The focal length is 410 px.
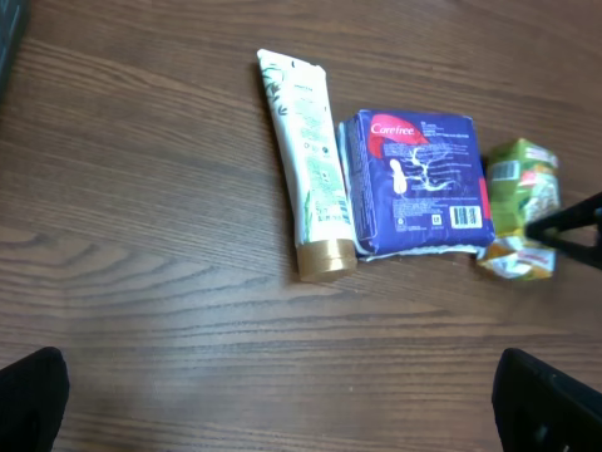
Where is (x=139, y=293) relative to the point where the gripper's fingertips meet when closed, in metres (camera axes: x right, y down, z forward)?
(-0.118, 0.018, 0.214)

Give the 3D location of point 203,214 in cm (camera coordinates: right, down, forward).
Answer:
(-8.3, -1.0, 34.1)

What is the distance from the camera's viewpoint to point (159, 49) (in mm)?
364

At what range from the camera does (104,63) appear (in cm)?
34.4

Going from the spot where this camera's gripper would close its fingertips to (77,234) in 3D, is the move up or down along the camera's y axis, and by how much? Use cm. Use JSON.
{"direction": "up", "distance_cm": 2.8}

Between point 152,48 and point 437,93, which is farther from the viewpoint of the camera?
point 437,93

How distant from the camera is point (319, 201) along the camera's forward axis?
0.329 meters

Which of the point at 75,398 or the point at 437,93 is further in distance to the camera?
the point at 437,93

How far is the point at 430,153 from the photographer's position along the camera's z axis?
36.1cm

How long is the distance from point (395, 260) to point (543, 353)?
0.182m

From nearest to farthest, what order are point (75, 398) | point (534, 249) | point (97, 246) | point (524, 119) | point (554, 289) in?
point (75, 398)
point (97, 246)
point (534, 249)
point (554, 289)
point (524, 119)

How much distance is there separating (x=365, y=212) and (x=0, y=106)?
1.005ft

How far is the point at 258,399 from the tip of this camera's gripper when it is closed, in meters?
0.249

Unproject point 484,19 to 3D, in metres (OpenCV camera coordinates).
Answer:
(0.225, -0.254, 0.513)

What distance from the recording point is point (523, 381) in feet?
0.269

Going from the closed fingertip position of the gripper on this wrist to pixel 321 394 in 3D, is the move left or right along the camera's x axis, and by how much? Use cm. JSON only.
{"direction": "right", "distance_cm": 2.4}

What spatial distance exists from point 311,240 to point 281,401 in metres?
0.131

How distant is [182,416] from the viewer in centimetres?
29.9

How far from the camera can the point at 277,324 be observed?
33.9cm

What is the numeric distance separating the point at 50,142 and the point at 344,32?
0.310m

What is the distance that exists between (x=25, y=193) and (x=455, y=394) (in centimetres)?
40.2

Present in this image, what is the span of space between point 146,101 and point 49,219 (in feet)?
0.421

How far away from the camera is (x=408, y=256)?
1.297 feet

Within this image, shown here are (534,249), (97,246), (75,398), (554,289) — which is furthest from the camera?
(554,289)

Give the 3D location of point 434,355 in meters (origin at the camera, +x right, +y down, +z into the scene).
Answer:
(0.121, 0.119, 0.379)

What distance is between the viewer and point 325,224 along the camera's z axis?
0.325 metres

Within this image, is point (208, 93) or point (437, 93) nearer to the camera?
point (208, 93)
